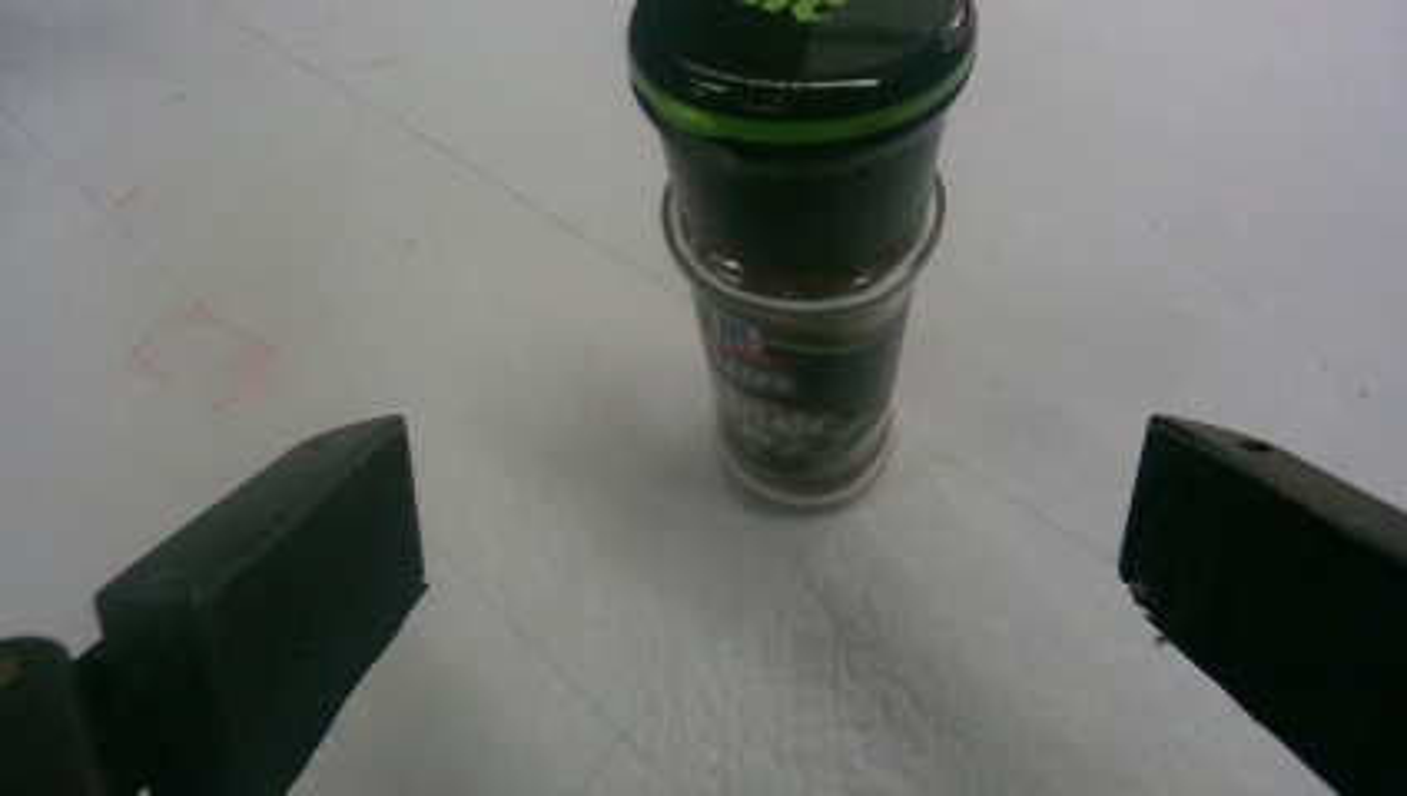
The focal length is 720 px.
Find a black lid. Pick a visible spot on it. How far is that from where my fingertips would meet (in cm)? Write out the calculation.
Where the fingertips would meet: at (758, 452), depth ≈ 11.2 cm
Black lid: at (754, 71), depth ≈ 7.6 cm
Forward = object depth − fingertip depth = 7.6 − 11.2 = -3.6 cm
Right of the fingertips ≈ -0.3 cm
Down from the fingertips ≈ -4.3 cm
Total distance = √(forward² + right² + down²) = √((-3.6)² + (-0.3)² + (-4.3)²) = 5.6 cm
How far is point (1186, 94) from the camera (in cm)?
22.1
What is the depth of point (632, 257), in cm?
21.3
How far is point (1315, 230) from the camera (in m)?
0.189
